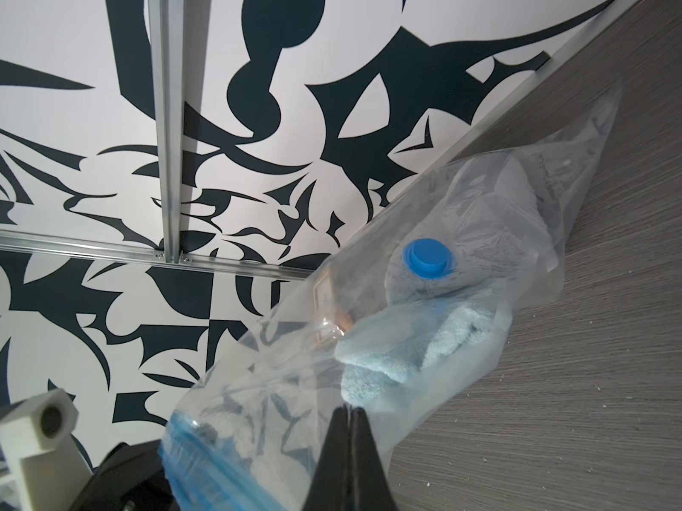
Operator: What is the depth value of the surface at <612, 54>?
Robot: 29.2 centimetres
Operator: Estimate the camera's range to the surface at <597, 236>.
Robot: 28.1 centimetres
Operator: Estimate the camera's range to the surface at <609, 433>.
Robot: 25.4 centimetres
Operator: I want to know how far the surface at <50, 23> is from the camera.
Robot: 31.3 centimetres
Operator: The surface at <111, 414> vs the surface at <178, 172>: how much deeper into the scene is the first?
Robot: 17.2 centimetres
